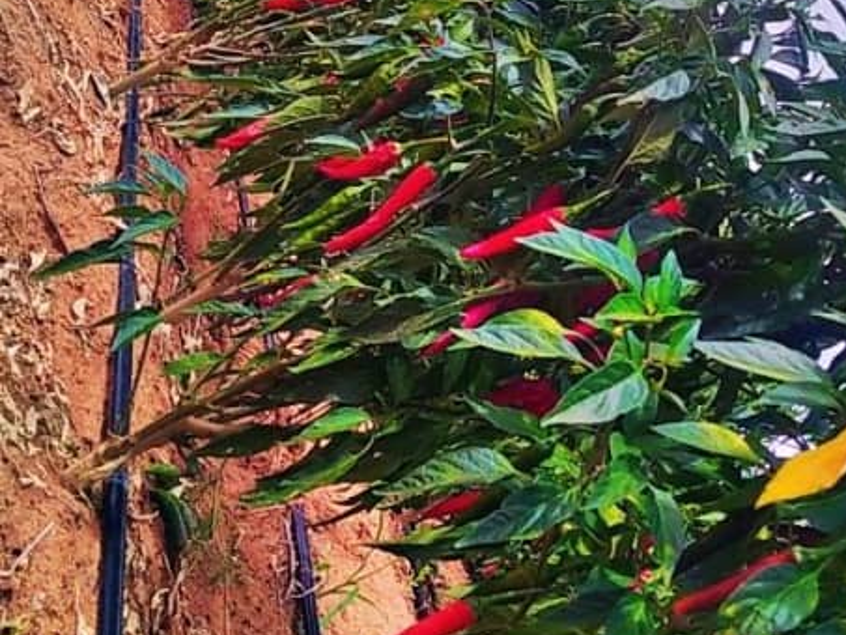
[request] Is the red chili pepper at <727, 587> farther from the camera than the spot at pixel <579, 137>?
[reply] no
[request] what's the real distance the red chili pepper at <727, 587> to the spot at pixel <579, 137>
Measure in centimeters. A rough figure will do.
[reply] roughly 54 centimeters
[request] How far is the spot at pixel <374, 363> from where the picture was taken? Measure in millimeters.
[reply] roughly 1304 millimeters
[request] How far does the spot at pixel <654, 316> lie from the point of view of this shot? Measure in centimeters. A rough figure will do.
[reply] roughly 94 centimeters
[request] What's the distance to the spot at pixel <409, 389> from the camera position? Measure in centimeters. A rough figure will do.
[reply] roughly 126 centimeters
